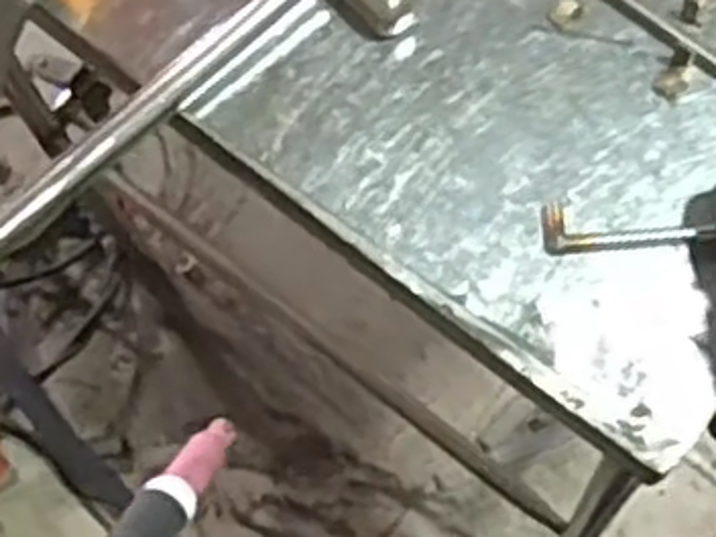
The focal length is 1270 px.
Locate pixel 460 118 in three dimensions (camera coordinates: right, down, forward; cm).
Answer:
(4.9, -7.0, 59.6)

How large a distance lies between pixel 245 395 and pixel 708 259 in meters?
1.000

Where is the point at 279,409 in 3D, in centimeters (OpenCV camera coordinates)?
(-9.1, 16.7, 150.6)

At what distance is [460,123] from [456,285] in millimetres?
79

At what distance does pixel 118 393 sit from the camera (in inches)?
58.69

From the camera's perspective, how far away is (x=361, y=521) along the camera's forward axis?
4.711 feet

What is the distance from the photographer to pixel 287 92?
1.997 feet

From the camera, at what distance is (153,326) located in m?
1.511

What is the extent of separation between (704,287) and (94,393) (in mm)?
1040

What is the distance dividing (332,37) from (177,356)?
0.944m

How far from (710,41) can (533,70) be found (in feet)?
0.278

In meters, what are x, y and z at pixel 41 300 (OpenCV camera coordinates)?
(-0.381, 0.038, 1.555)

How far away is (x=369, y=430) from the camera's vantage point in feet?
4.752

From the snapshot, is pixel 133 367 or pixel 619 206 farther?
pixel 133 367

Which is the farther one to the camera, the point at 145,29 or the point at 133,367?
the point at 133,367

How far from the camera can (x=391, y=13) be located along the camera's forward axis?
597 mm

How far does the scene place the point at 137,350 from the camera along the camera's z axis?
4.943 feet

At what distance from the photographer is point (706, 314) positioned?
561 mm

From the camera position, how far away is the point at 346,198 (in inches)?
23.35

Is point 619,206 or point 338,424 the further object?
point 338,424

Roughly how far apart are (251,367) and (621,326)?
982 mm
